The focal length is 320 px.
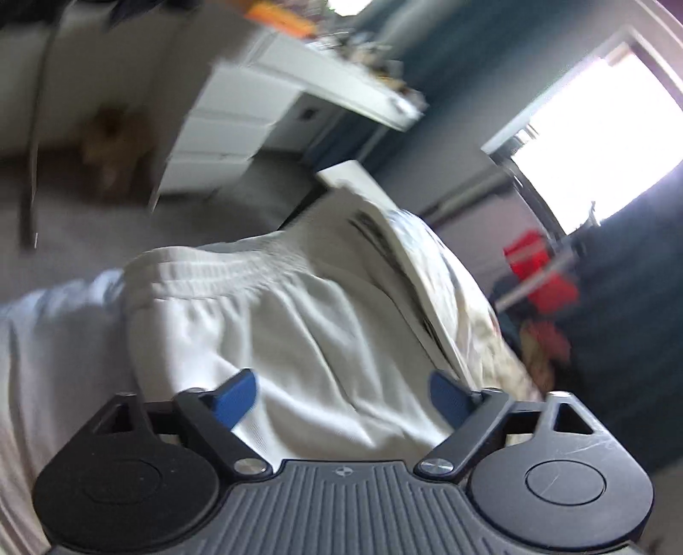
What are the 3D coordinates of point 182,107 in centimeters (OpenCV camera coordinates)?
(-48.4, -57.3, 73.1)

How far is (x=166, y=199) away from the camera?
3.504ft

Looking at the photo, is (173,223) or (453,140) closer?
(173,223)

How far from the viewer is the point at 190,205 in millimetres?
1136

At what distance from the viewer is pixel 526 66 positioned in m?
1.185

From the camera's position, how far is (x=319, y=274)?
339mm

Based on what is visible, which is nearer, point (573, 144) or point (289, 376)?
point (289, 376)

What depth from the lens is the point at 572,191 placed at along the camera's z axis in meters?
1.350

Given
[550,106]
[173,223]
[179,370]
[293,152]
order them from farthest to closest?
[293,152]
[550,106]
[173,223]
[179,370]

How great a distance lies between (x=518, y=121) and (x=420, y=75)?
60.7 cm

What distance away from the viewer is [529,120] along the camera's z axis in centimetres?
135.0

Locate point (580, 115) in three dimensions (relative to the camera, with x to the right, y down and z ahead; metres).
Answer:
(1.314, -1.027, 1.181)

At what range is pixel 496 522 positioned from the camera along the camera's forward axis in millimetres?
42

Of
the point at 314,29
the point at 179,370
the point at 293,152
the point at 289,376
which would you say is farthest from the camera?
the point at 293,152

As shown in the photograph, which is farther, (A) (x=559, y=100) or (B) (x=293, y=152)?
(B) (x=293, y=152)

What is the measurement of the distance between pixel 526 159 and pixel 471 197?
3.046 ft

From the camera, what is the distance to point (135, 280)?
18.6 centimetres

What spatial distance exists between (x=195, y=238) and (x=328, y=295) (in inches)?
37.81

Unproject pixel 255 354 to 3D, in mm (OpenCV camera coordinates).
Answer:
(-69, 42, 238)

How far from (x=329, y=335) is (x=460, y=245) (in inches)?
62.09

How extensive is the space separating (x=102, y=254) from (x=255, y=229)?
2.204ft

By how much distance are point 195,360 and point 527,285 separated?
118.2 cm

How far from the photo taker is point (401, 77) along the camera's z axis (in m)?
1.475
